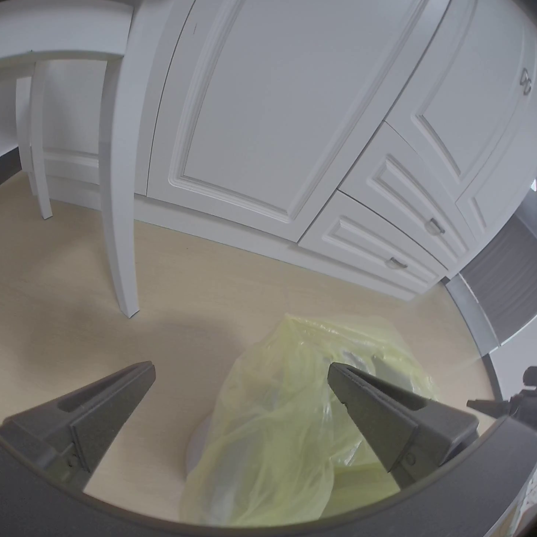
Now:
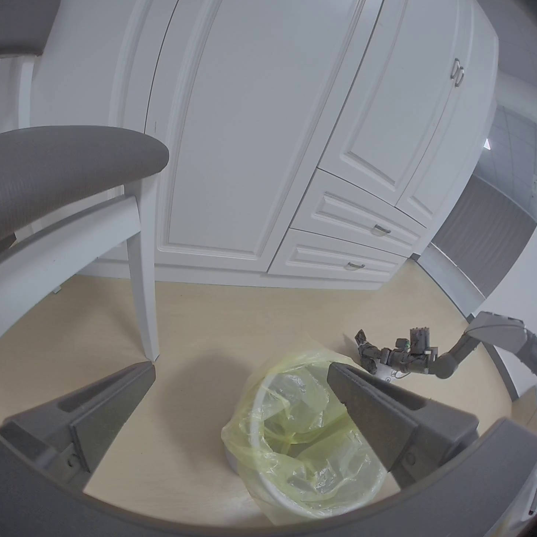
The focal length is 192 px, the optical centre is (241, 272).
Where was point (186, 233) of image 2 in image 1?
[207, 166]
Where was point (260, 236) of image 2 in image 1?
[299, 191]
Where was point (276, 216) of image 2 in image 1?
[324, 169]
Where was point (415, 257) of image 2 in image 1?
[445, 281]
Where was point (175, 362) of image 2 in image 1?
[156, 326]
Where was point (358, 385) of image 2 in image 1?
on the gripper
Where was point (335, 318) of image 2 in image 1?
[363, 319]
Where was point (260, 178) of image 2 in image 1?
[314, 112]
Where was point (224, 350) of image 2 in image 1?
[224, 325]
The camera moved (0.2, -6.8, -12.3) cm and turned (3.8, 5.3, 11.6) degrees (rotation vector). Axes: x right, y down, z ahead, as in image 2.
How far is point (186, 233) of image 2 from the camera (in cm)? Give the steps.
Same point in image 1: (207, 166)
Lens distortion: too large to triangulate
Depth by eye ≈ 48.5 cm
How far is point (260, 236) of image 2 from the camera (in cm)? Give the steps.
Same point in image 1: (299, 191)
Lens distortion: too large to triangulate
Depth by eye ≈ 54.3 cm
